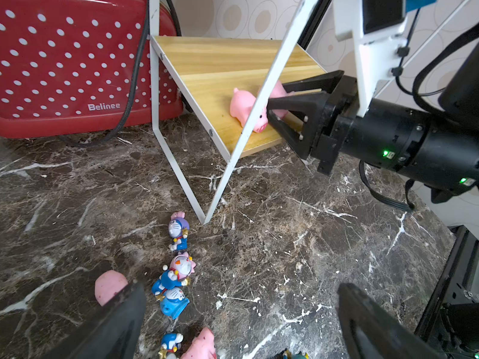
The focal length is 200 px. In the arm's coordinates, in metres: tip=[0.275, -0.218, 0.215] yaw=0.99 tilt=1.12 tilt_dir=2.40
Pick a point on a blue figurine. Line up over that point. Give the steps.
Blue figurine: at (175, 301)
Where the gripper would land: (189, 319)
Error right in the image ≈ -0.022 m
Error up in the image ≈ 0.015 m
Image right, in the arm's axes = (cos(yaw), sin(yaw)) = (cos(0.99), sin(0.99)) = (0.549, 0.836)
Image up, in the arm's axes = (-sin(yaw), cos(yaw)) = (-0.836, 0.549)
Move = error right × image right + error up × image up = -0.022 × (0.549, 0.836) + 0.015 × (-0.836, 0.549) = (-0.025, -0.010) m
Goal = tip + move = (0.275, -0.218) + (-0.025, -0.010) = (0.250, -0.228) m
Distance to move = √((-0.025)² + (-0.010)²) = 0.027 m
Lined up before moving (within 0.02 m)? 0.027 ≥ 0.02, so no
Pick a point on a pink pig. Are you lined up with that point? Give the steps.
Pink pig: at (243, 98)
Where the gripper would land: (189, 319)
Error right in the image ≈ 0.010 m
Error up in the image ≈ 0.175 m
Image right, in the arm's axes = (cos(yaw), sin(yaw)) = (cos(0.99), sin(0.99)) = (0.549, 0.836)
Image up, in the arm's axes = (-sin(yaw), cos(yaw)) = (-0.836, 0.549)
Move = error right × image right + error up × image up = 0.010 × (0.549, 0.836) + 0.175 × (-0.836, 0.549) = (-0.141, 0.104) m
Goal = tip + move = (0.275, -0.218) + (-0.141, 0.104) = (0.134, -0.114) m
Distance to move = √((-0.141)² + 0.104²) = 0.175 m
Lined up (within 0.02 m)? 0.175 ≥ 0.02, so no
